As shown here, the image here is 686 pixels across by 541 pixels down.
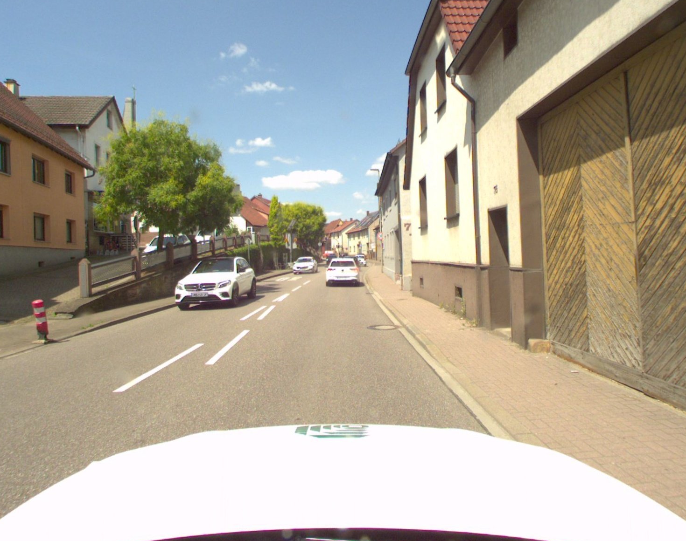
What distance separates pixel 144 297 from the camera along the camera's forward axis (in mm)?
16145

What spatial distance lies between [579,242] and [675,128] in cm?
190

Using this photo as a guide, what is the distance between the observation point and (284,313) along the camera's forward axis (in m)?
12.5

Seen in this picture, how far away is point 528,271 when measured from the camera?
6847 mm

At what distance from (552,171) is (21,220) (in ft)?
66.6

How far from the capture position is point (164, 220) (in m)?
17.7

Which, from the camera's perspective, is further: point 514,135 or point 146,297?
point 146,297

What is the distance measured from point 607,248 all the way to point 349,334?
191 inches

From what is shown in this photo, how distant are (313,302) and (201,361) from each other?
8768 millimetres

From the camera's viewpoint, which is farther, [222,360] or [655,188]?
[222,360]

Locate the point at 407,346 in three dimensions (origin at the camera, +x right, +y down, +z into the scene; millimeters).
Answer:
(1054, 1254, 7682)

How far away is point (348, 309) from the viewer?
43.6ft

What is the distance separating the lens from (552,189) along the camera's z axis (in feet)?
21.1

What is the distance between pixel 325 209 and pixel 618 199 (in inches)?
2345

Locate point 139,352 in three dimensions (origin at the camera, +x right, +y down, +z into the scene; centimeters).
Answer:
(-341, 135, 750)

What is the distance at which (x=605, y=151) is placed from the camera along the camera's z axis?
518 cm

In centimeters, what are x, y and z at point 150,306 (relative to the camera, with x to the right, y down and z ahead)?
(-633, 116, 1458)

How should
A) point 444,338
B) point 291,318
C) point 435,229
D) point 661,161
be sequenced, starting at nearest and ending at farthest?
point 661,161 → point 444,338 → point 291,318 → point 435,229

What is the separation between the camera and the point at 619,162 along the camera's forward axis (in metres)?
4.98

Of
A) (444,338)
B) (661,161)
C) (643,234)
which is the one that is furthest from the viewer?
(444,338)

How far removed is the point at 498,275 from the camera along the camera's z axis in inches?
327

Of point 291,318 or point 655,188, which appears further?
point 291,318

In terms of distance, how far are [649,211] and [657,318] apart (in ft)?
3.42
